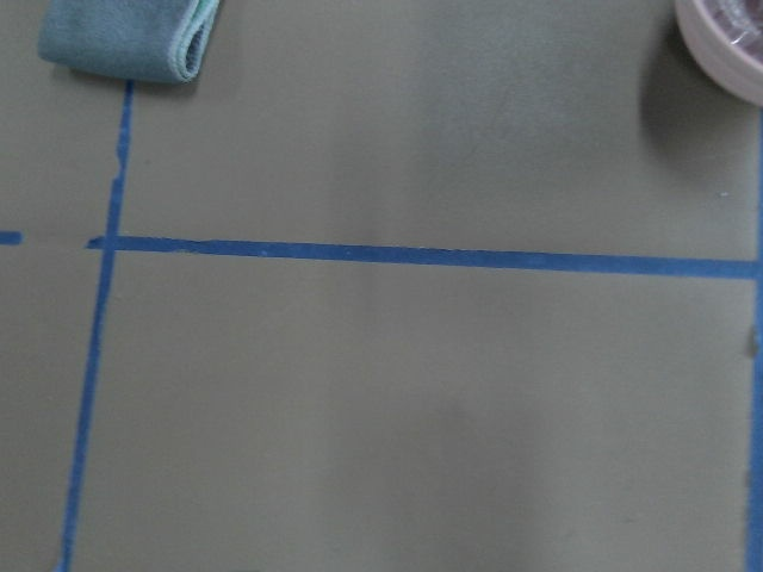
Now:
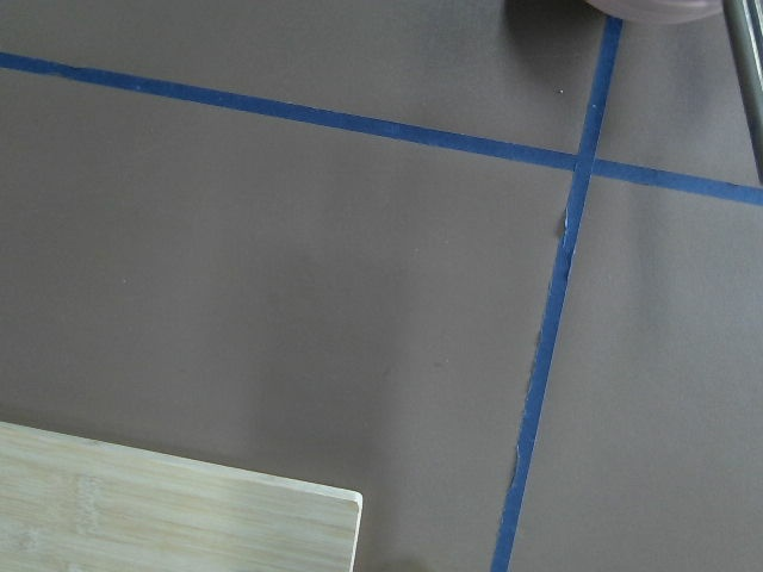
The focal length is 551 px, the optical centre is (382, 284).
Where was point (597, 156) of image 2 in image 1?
out of view
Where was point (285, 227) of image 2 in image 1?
[433, 379]
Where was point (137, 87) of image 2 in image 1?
[263, 252]
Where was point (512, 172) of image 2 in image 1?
[681, 290]
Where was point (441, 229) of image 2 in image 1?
[610, 363]
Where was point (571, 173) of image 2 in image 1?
[753, 282]
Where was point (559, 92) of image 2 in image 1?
[721, 195]
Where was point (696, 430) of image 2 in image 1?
out of view
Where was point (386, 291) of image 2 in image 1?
[558, 439]
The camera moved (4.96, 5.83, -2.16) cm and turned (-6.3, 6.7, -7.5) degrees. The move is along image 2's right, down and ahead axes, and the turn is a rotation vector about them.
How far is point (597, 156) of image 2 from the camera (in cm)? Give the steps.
In image 1: out of view, so can't triangulate
Estimated depth ≈ 34.3 cm
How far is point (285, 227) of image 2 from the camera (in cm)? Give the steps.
In image 1: (433, 379)
Lens distortion: small
Corrected for the turn = (433, 379) rotated by (6.3, -6.7, 7.5) degrees = (360, 319)
Shift in y = 319 - 227 = 92 px
Pixels from centre = 319 - 284 = 35 px
Depth = (focal length · move down - pixels from centre · move ahead) / shift = (551 · 5.83 - 35 · (-2.16)) / 92 = (3212.33 - (-75.6)) / 92 = 3287.93 / 92 = 35.7 cm
